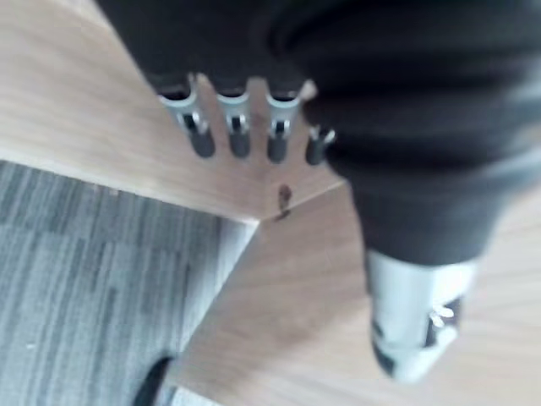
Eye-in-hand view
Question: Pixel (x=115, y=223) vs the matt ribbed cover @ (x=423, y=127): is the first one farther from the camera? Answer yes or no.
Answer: yes

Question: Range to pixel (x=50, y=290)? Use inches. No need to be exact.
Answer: 18 in

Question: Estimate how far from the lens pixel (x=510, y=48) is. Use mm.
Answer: 31 mm

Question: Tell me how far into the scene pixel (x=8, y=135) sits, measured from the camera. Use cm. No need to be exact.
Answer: 43 cm

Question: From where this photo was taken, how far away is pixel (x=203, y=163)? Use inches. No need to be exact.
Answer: 26 in

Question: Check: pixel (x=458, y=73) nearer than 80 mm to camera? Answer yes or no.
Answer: yes

